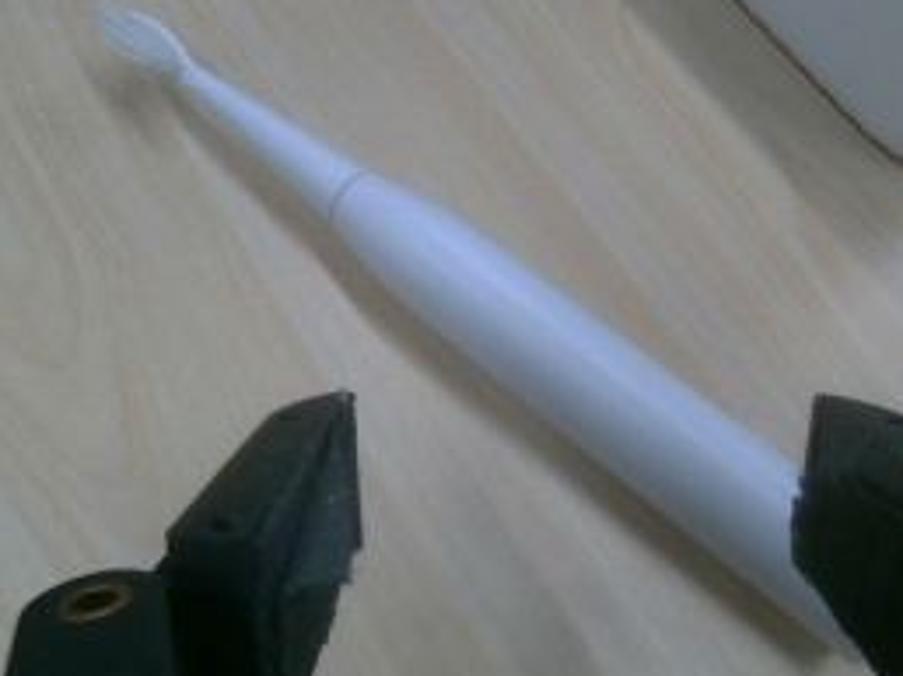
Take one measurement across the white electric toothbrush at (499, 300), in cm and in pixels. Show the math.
Physical size: about 2.5 cm
Opposite edges: (459, 352), (526, 267)
Apparent size = sqrt((526 - 459)^2 + (352 - 267)^2) = 108 px
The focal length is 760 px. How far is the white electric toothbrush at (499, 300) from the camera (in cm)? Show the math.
Depth = focal length * physical size / apparent size = 760 * 2.5 / 108 = 17.6 cm
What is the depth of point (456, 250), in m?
0.172
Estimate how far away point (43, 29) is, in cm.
20.2
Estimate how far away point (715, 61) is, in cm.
23.5
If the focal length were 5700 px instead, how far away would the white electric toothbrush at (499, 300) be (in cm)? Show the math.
Depth = focal length * physical size / apparent size = 5700 * 2.5 / 108 = 131.9 cm
